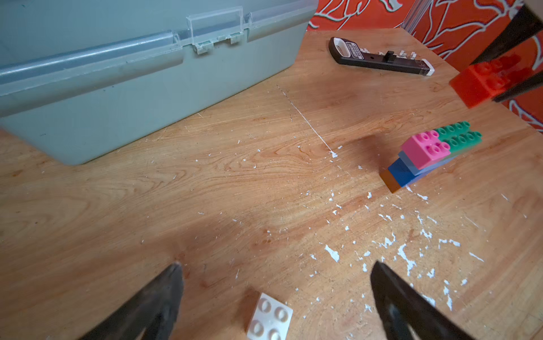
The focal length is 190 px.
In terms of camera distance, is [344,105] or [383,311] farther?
[344,105]

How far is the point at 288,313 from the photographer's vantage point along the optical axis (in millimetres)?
171

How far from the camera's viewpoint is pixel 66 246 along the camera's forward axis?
7.31 inches

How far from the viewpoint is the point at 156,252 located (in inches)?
7.72

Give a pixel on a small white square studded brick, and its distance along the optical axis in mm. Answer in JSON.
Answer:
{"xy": [270, 316], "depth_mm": 168}

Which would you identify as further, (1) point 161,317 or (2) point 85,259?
(2) point 85,259

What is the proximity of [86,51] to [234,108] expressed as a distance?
188mm

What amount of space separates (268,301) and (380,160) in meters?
0.261

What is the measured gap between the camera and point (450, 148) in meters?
0.215

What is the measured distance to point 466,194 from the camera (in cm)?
30.7

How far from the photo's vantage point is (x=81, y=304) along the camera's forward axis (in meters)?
0.166

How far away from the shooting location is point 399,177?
0.268 m

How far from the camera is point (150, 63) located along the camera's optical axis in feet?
0.629

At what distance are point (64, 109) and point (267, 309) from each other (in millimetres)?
247

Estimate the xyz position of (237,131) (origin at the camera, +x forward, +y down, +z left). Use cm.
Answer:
(29.8, -4.9, 5.8)

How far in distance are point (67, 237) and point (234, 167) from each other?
7.12 inches

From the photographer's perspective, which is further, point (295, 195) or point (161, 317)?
point (295, 195)

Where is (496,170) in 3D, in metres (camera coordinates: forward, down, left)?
(0.351, 0.012, -0.409)
